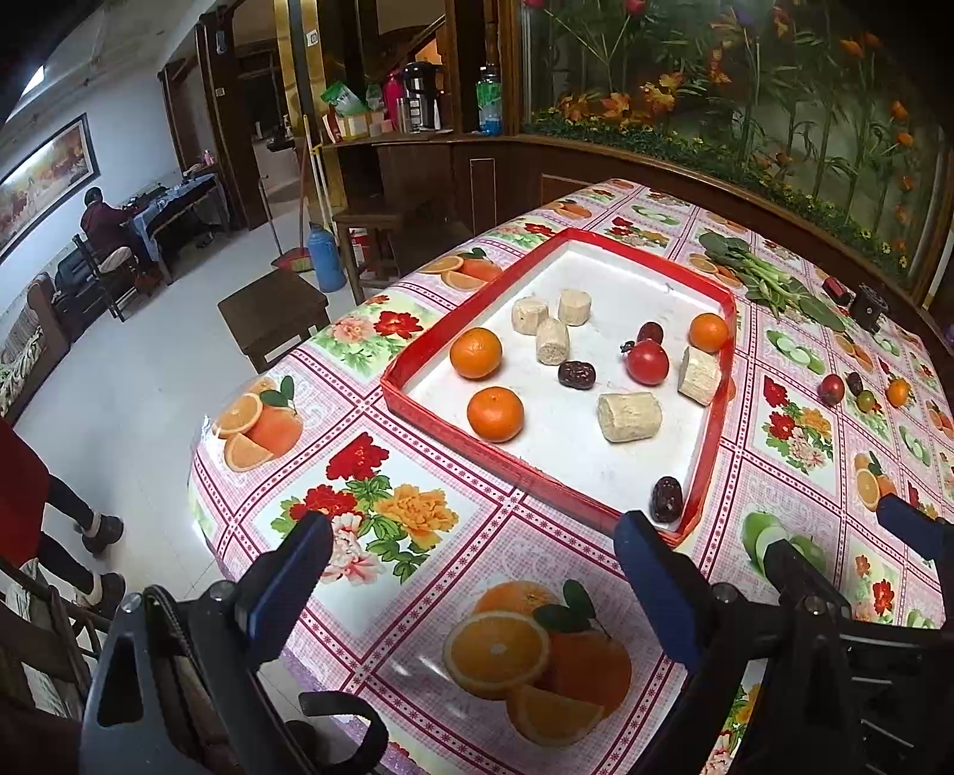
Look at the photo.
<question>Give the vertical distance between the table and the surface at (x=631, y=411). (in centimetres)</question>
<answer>3</answer>
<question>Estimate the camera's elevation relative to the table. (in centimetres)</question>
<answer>18</answer>
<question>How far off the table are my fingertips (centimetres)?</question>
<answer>6</answer>
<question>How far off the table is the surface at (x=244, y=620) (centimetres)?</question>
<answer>11</answer>
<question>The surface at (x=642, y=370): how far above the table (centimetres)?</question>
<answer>2</answer>
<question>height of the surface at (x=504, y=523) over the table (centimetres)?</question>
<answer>0</answer>
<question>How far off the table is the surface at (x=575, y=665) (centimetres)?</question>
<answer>0</answer>
